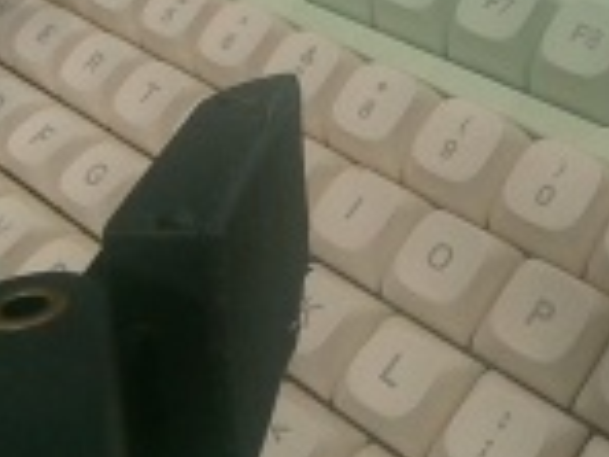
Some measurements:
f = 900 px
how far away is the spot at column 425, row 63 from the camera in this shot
Somewhere near 6.6 inches.
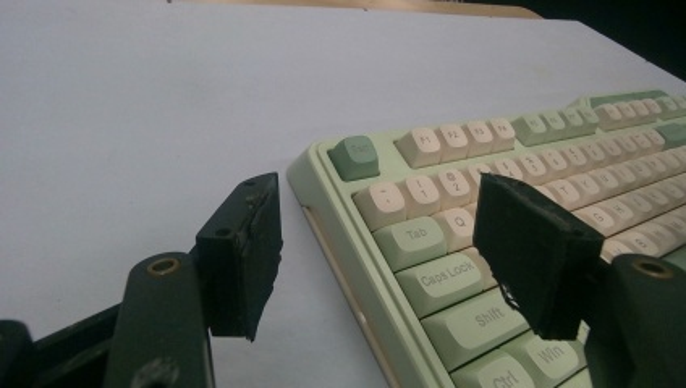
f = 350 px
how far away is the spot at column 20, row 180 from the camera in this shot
Somewhere near 6.0 inches.
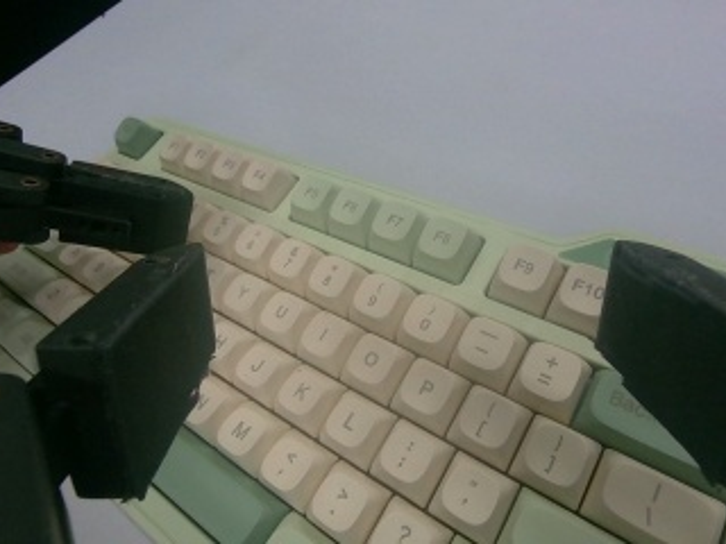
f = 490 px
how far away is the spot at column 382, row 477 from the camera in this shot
Somewhere near 5.2 inches.
